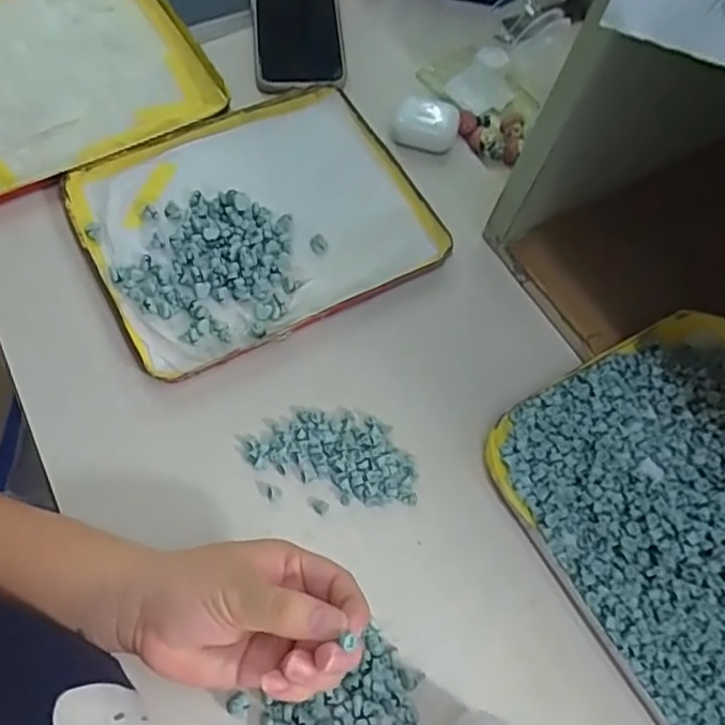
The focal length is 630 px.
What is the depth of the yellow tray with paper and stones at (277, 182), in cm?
48.4
